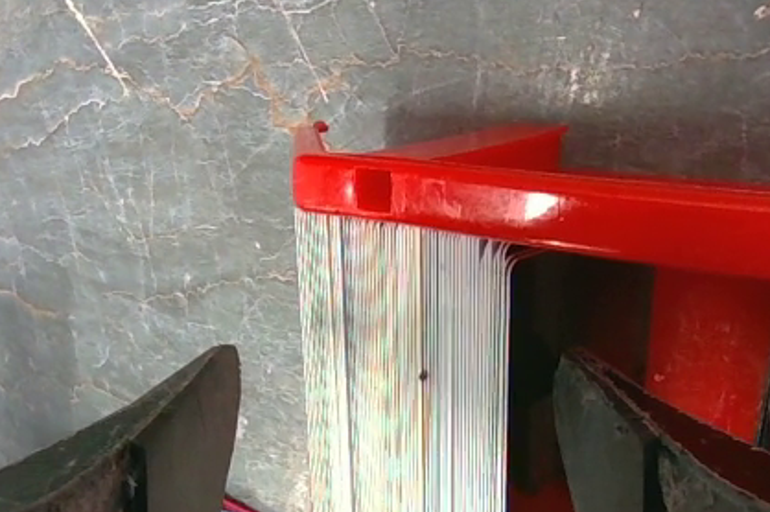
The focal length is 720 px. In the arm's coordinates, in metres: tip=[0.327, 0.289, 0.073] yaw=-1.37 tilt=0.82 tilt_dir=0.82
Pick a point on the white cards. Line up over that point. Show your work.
White cards: at (408, 404)
Spot straight below the gripper: (402, 357)
Offset right in the picture ≈ 0.001 m
Offset up in the picture ≈ -0.011 m
Picture right, in the arm's axes = (cos(yaw), sin(yaw)) = (cos(-1.37), sin(-1.37)) = (0.199, -0.980)
Picture up, in the arm's axes = (-sin(yaw), cos(yaw)) = (0.980, 0.199)
Move = offset right × picture right + offset up × picture up = 0.001 × (0.199, -0.980) + (-0.011) × (0.980, 0.199) = (-0.011, -0.003) m
Target = tip + move = (0.327, 0.289) + (-0.011, -0.003) = (0.316, 0.286) m
Length of the move = √((-0.011)² + (-0.003)²) = 0.011 m
Lined up to begin with (within 0.02 m)? 0.011 < 0.02, so yes
